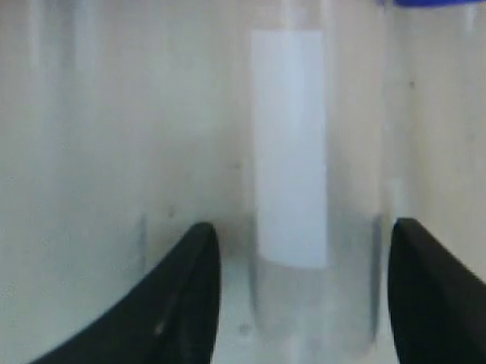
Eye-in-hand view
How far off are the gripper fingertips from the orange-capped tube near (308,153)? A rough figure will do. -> 3 cm.
